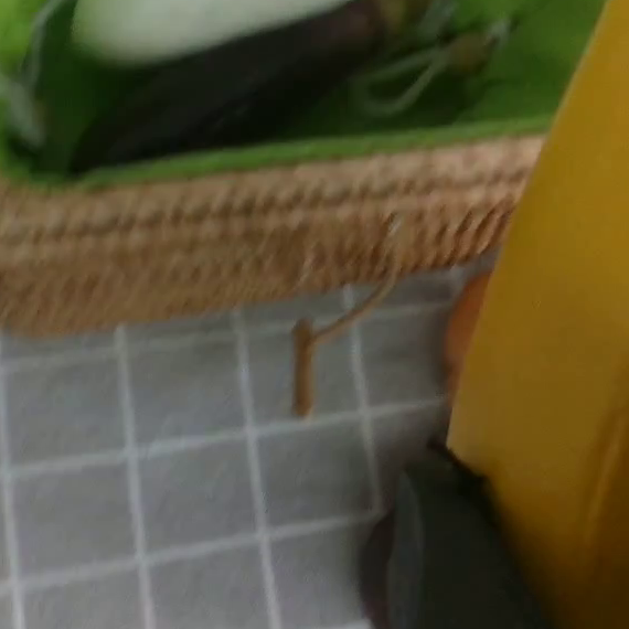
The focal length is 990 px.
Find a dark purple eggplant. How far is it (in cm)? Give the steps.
Pixel: (222, 96)
Opposite edges: (74, 153), (398, 34)
Size in pixels = sqrt((398 - 74)^2 + (153 - 34)^2) = 345 px
Actual size: about 13.9 cm
Distance = focal length * actual size / size in pixels = 990 * 13.9 / 345 = 39.9 cm
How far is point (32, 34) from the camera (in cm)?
38.4
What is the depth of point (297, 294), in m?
0.409
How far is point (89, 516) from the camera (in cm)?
39.4
